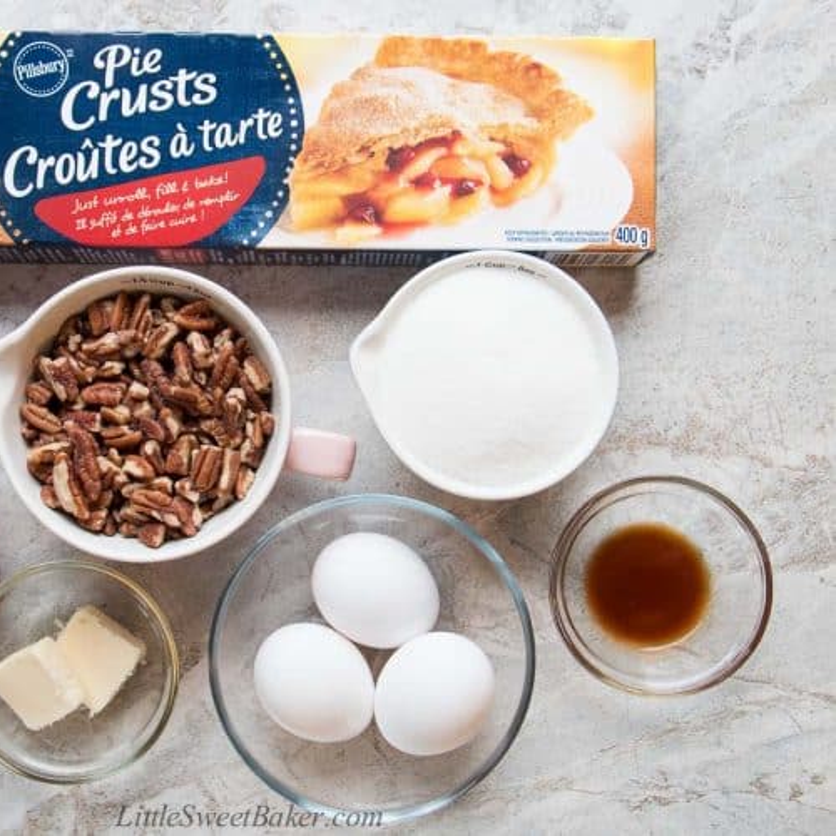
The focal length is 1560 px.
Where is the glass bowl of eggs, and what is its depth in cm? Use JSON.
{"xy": [373, 659], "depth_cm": 59.0}
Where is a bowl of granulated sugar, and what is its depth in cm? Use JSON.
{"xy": [490, 375], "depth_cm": 55.8}
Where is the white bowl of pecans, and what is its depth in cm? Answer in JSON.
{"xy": [146, 413], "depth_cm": 56.6}
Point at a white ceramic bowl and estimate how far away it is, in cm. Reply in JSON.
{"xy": [37, 336], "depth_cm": 56.0}
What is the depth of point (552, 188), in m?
0.581
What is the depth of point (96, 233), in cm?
58.7
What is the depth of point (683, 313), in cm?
61.3
